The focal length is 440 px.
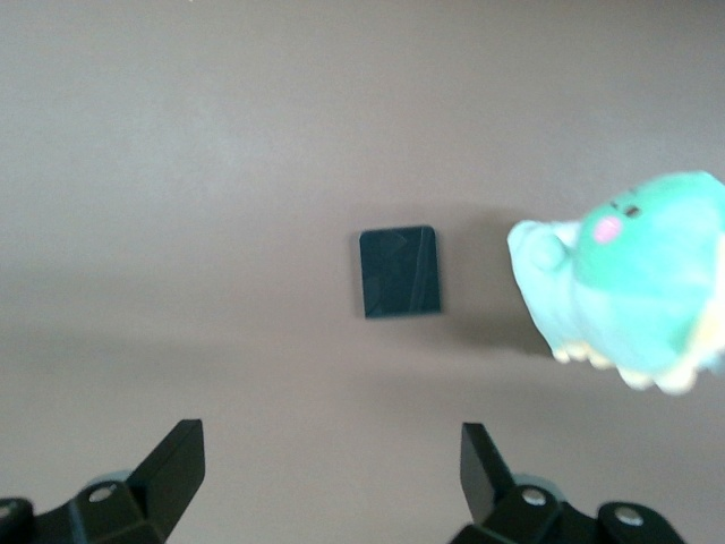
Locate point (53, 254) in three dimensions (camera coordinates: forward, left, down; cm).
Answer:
(42.2, 30.3, -1.9)

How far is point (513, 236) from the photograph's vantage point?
0.397 m

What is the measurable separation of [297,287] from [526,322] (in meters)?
0.224

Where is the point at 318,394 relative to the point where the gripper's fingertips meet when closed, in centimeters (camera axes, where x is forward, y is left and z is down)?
(27.0, 3.5, 6.0)

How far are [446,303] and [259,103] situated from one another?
0.257m

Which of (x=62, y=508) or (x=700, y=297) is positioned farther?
(x=700, y=297)

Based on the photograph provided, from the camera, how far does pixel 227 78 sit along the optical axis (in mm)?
404

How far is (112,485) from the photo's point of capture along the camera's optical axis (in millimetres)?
111

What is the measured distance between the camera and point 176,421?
1.441ft

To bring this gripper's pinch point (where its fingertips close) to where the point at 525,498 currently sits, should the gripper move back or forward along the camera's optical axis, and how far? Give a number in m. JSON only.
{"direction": "back", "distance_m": 0.060}

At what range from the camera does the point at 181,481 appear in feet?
0.436

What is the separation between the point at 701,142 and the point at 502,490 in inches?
17.30

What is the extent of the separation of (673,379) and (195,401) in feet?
1.316

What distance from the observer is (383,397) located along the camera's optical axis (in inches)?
17.06

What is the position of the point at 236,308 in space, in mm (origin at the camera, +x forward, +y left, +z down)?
(426, 126, 34)

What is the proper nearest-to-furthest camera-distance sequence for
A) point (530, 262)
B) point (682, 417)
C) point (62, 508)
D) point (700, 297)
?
point (62, 508) < point (700, 297) < point (530, 262) < point (682, 417)

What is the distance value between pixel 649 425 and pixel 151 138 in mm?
559

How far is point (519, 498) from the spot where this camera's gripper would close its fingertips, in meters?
0.077

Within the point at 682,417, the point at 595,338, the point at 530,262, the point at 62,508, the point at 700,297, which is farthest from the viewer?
the point at 682,417

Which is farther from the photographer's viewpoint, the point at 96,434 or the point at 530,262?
the point at 96,434

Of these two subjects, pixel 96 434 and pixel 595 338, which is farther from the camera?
pixel 96 434

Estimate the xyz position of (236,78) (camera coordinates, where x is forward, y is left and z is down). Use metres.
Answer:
(0.403, 0.120, -0.180)

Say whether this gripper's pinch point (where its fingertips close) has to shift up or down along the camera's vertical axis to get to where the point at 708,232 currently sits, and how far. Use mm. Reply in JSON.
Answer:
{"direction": "up", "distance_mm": 82}

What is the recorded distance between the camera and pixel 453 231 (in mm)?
415

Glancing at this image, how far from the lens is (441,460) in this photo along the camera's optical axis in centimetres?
43.9

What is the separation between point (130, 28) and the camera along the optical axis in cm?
40.0

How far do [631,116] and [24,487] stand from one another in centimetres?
70.2
